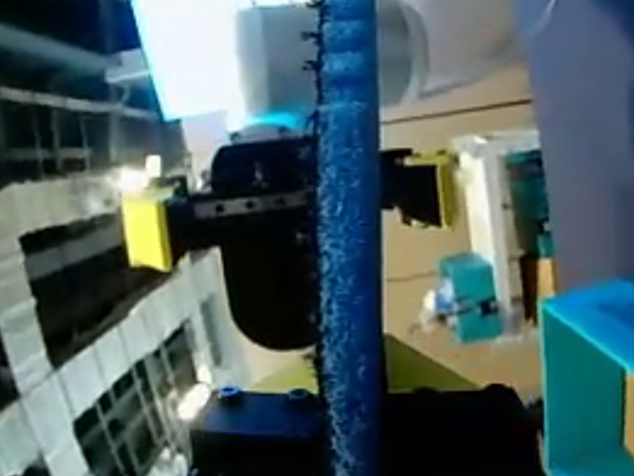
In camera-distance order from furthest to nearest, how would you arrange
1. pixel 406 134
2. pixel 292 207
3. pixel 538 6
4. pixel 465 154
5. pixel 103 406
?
pixel 103 406 → pixel 406 134 → pixel 465 154 → pixel 538 6 → pixel 292 207

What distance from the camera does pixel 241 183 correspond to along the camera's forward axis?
25.1cm

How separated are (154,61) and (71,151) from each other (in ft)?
13.756

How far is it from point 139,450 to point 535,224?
211.13 inches

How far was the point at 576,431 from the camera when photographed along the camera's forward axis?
0.688m

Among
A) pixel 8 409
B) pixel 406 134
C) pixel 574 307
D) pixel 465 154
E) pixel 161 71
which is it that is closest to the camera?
pixel 574 307

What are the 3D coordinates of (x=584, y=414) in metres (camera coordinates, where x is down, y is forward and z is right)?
(0.289, 0.684, 0.395)

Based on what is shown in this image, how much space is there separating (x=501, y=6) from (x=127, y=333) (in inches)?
205.59

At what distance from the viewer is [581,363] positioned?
0.676 m

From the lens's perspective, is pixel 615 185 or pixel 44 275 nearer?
pixel 615 185

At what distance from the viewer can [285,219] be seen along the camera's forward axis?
10.00 inches

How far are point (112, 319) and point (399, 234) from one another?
14.026 feet

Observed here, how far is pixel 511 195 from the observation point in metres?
1.898

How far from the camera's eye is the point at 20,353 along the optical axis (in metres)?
4.232

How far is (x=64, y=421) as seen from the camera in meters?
4.498

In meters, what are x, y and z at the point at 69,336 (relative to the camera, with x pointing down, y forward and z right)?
(1.121, 4.911, -2.590)

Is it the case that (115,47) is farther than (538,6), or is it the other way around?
(115,47)

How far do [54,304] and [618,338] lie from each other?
5.277 meters

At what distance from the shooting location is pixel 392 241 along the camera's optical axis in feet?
7.884

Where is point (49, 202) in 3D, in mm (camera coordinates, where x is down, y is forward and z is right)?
(-255, 4891, -2812)

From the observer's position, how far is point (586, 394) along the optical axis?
68.1 cm

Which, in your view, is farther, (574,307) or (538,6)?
(538,6)

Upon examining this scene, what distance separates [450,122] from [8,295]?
13.829ft
